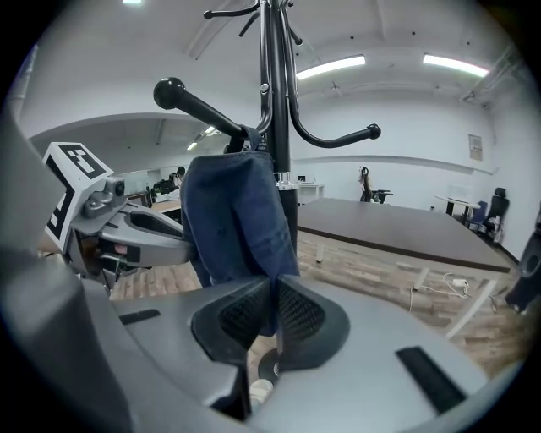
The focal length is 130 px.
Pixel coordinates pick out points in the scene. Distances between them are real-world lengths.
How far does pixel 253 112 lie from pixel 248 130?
3.51m

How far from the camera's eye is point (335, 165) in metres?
3.18

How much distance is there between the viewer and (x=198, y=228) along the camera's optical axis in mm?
101

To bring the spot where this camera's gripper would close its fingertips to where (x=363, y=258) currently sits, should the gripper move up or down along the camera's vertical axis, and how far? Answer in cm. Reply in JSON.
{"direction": "down", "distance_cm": 54.7}

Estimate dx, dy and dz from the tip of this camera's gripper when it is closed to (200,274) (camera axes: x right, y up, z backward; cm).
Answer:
(-7.7, -1.9, -2.1)

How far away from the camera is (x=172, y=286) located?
110.6 cm

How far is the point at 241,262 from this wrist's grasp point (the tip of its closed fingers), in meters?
0.02

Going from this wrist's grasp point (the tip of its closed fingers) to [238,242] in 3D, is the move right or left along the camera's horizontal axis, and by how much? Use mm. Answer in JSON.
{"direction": "left", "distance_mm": 23}

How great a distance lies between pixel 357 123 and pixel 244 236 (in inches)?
151.37

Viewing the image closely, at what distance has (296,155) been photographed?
3.82 metres

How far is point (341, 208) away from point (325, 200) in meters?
0.30

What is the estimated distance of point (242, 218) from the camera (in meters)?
0.10

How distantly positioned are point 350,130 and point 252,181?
378.2cm

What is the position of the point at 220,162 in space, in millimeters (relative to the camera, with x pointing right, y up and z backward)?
(-44, 42, -97)

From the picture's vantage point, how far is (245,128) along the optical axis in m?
0.12

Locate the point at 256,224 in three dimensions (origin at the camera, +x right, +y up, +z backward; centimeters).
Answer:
(-1.3, -1.0, -10.3)

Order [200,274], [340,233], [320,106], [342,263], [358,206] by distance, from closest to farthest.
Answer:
1. [200,274]
2. [340,233]
3. [358,206]
4. [342,263]
5. [320,106]

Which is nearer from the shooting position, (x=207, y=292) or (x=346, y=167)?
(x=207, y=292)

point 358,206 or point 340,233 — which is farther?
point 358,206

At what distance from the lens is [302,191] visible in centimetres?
395.4

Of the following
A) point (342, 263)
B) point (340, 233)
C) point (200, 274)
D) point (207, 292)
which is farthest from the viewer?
point (342, 263)

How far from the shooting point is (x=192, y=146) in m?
4.82

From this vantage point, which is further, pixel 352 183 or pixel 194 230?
pixel 352 183

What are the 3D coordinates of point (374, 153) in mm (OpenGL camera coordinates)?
(2457, 1430, -2411)

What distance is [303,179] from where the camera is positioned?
3827 mm

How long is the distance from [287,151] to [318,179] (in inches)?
150.49

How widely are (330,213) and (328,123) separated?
11.229ft
